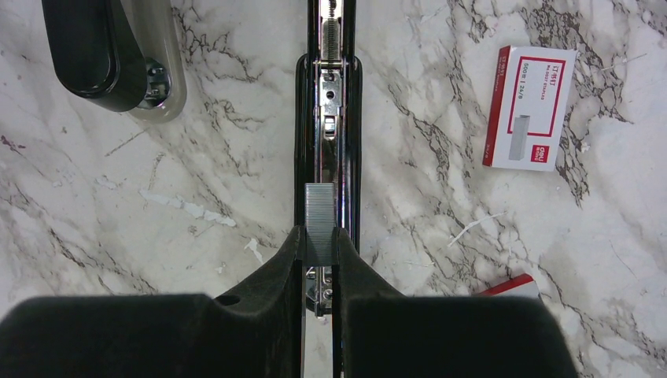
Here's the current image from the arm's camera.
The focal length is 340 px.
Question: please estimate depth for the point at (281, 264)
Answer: Around 0.099 metres

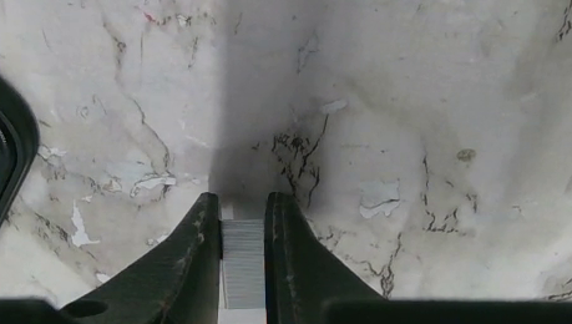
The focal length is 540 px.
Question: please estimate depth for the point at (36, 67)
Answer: Around 0.132 metres

